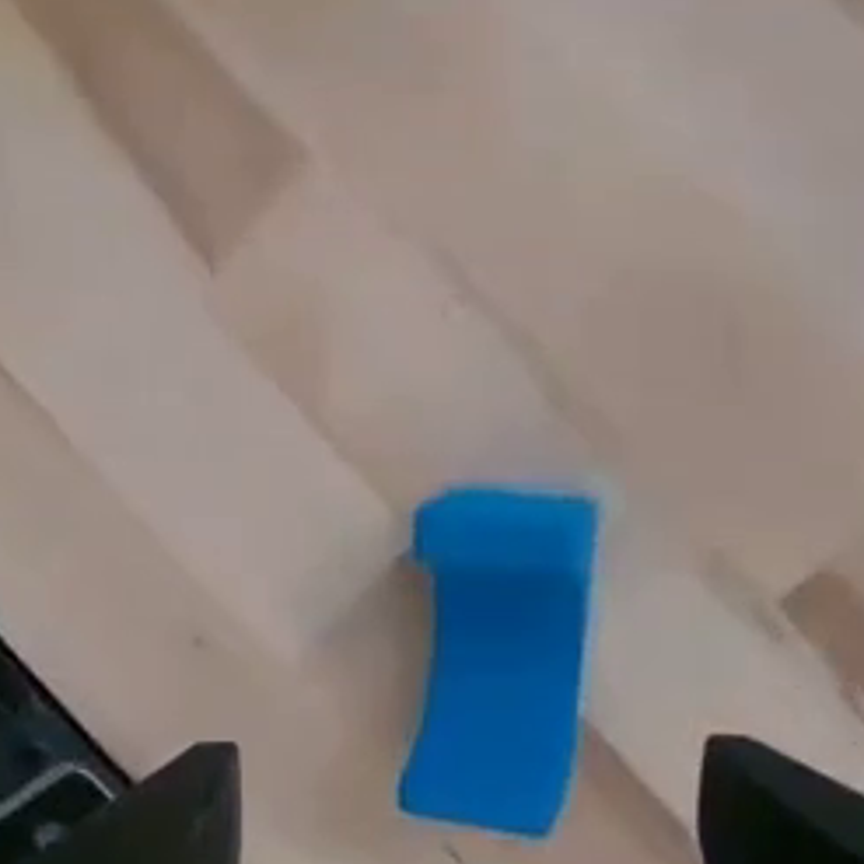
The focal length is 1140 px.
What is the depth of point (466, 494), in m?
0.228
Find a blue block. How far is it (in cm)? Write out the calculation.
Position in the image: (505, 540)
Edge pixels: (479, 823), (509, 492)
Apparent span = √((509 - 479)² + (823 - 492)²) = 332 px
Actual span ≈ 6.4 cm
Depth = focal length × actual span / apparent span = 1140 × 6.4 / 332 = 22.0 cm
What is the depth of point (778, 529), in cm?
21.7
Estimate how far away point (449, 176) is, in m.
0.219
